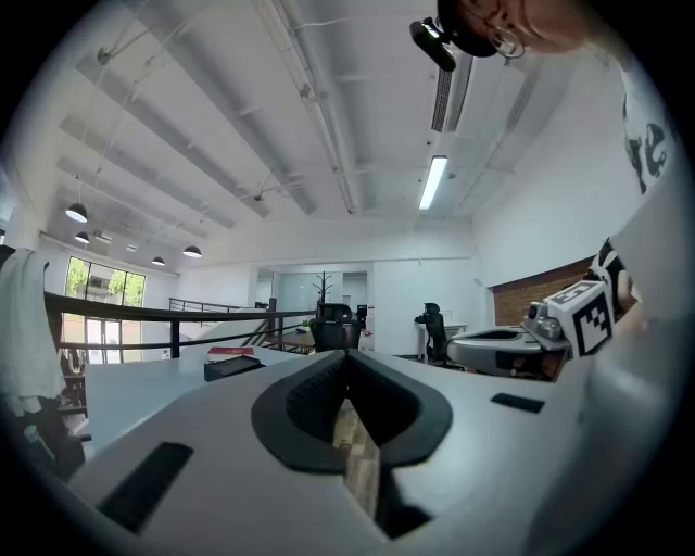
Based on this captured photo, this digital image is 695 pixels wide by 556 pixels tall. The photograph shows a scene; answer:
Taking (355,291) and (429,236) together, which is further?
(355,291)

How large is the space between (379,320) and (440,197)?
3.22m

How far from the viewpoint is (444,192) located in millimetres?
3088

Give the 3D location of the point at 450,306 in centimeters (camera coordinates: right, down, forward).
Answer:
(247.4, 78.6, 348.1)

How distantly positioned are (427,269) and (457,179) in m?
2.11

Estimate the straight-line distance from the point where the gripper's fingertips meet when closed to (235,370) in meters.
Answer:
0.81

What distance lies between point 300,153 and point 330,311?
2.83m

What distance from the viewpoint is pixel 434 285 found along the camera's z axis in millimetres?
3632

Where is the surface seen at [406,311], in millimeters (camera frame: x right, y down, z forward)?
(1418, 876, 3657)

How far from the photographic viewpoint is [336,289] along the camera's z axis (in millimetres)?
5788

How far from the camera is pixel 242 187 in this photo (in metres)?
3.33

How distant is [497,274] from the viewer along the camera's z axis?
9.213 feet

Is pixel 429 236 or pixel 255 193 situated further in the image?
pixel 429 236

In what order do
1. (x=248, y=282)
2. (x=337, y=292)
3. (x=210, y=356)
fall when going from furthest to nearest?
(x=337, y=292) → (x=248, y=282) → (x=210, y=356)

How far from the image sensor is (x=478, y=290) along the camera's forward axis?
3402 mm

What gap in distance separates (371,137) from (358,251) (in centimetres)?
250.9

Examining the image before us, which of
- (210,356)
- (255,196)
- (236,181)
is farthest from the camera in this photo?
(236,181)

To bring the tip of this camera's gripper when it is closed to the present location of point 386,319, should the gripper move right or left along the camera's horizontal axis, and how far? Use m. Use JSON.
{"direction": "right", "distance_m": 0.930}

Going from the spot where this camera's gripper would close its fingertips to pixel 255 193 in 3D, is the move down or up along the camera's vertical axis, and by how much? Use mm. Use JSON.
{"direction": "up", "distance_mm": 1498}

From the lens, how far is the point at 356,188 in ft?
10.53

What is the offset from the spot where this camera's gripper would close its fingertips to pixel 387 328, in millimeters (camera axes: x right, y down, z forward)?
(953, 1233, 3565)

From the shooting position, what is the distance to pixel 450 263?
364.0cm

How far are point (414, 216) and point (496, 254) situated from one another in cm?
218.2

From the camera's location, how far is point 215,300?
183.58 inches

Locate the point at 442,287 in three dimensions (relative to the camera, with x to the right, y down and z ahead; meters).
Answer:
(2.308, 0.321, 3.589)

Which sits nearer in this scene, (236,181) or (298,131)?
(298,131)

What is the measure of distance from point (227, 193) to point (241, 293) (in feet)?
9.52
